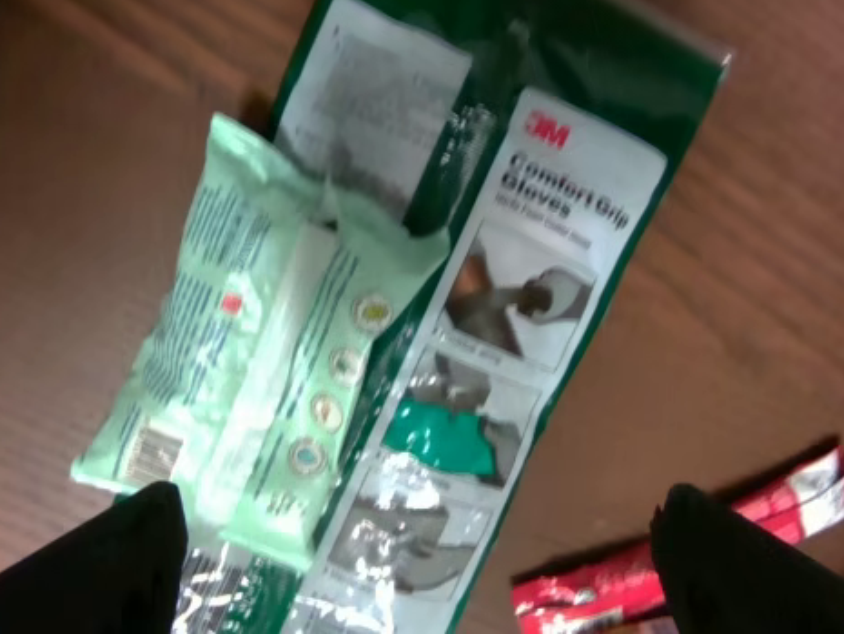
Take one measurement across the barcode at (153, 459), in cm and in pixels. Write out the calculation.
Physical size ~ 1.3 cm
Edge pixels: (132, 451), (173, 466)
Size in the image = sqrt((173 - 132)**2 + (466 - 451)**2) = 44 px
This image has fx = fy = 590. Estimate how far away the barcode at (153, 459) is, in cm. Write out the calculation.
Depth = focal length * physical size / size in the image = 590 * 1.3 / 44 = 17.4 cm
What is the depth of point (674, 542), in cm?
8.8
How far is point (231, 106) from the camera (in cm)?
20.1
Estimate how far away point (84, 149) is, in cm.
19.8
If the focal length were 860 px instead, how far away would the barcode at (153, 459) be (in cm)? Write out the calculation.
Depth = focal length * physical size / size in the image = 860 * 1.3 / 44 = 25.4 cm
